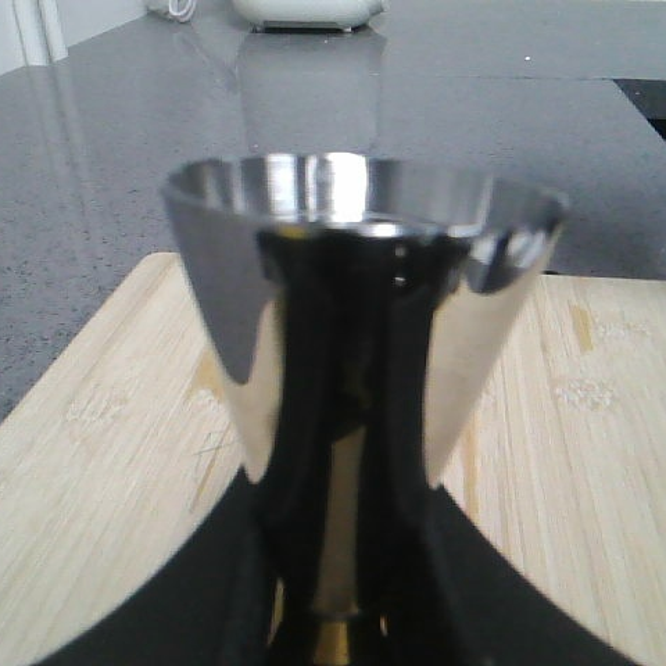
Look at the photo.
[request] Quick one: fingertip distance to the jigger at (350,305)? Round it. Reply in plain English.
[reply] The jigger at (350,305) lies roughly 7 cm from the fingertips.
